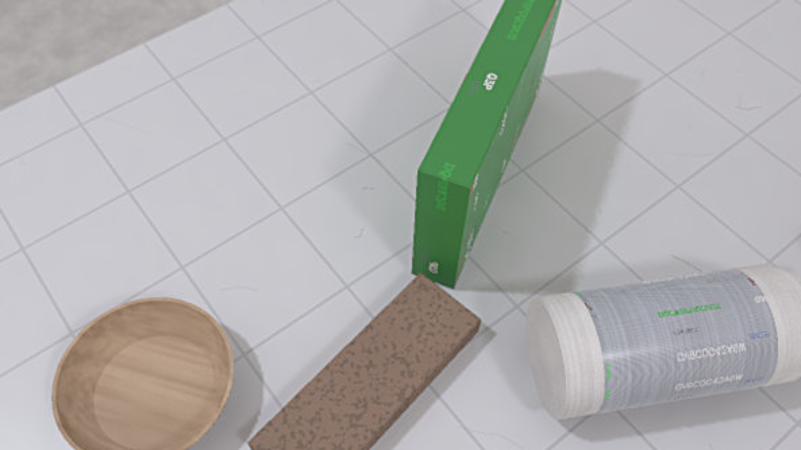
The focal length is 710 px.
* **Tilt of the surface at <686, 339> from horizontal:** 24 degrees
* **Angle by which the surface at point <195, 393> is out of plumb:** 90 degrees
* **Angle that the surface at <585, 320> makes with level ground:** 7 degrees
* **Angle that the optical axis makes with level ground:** 57 degrees
